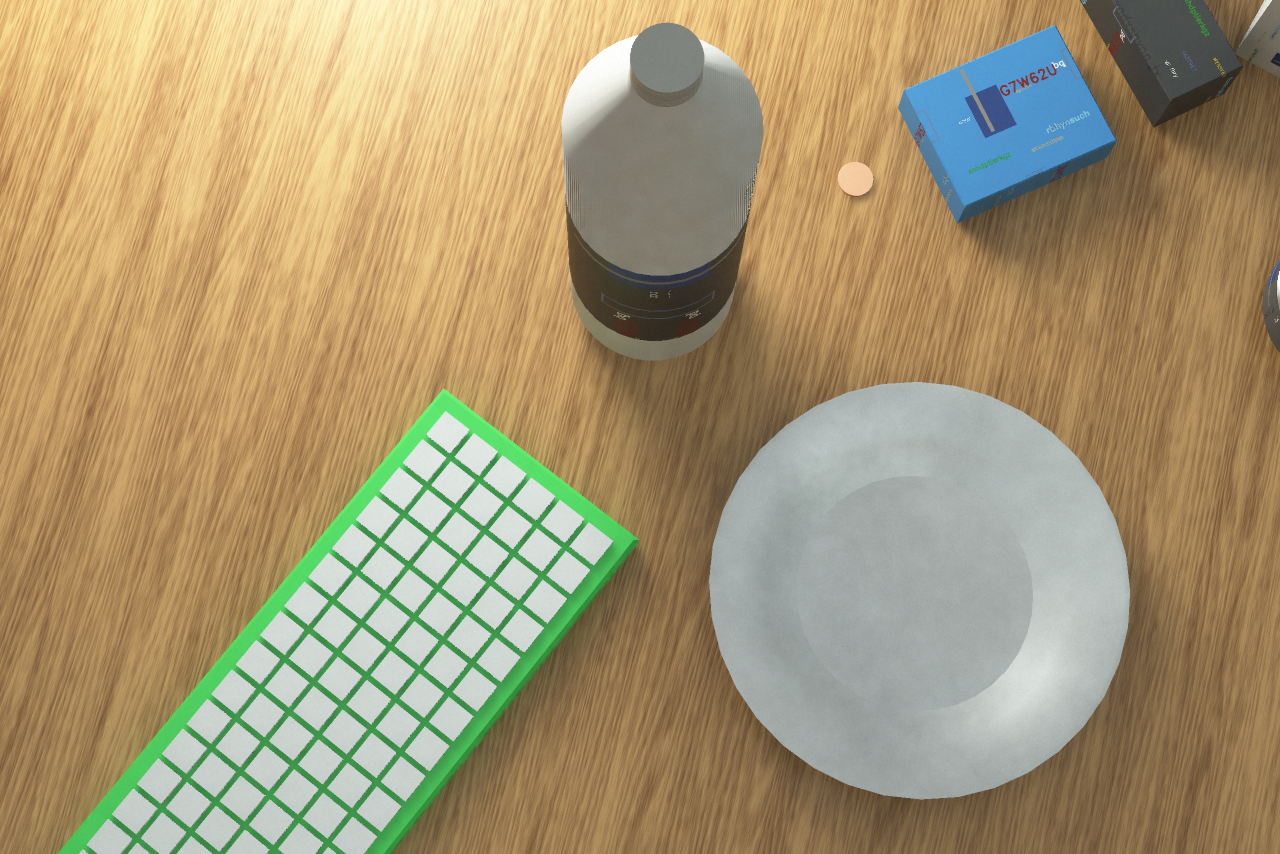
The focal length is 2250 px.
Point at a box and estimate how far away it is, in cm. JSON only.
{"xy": [1006, 123], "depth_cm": 119.9}
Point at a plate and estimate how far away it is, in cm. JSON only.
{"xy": [919, 590], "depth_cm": 116.6}
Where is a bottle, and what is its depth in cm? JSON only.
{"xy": [658, 190], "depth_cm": 95.5}
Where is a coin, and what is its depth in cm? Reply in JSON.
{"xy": [855, 179], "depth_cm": 121.8}
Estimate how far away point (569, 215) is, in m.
1.054
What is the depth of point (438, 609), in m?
1.147
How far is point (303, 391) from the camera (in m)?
1.189
